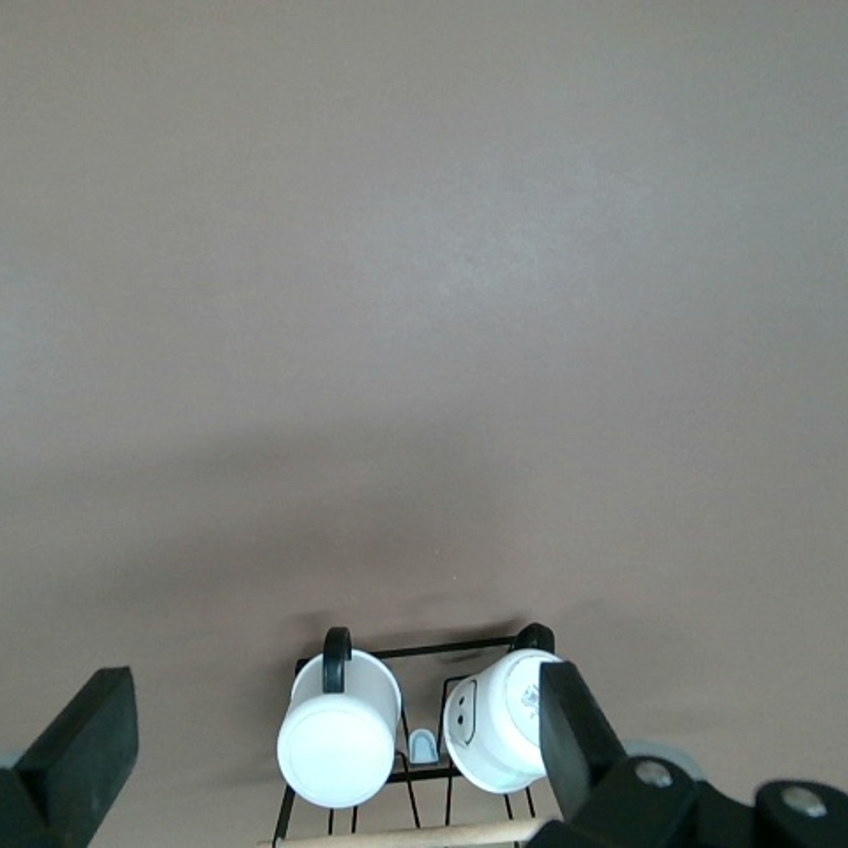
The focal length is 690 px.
In this image, the mug at (338, 728) sits on the gripper's left.
For the jaws to point directly at the mug at (338, 728), the camera frame direction is down.
The remaining forward travel before the fingers are even with the mug at (338, 728) is 30.1 centimeters.
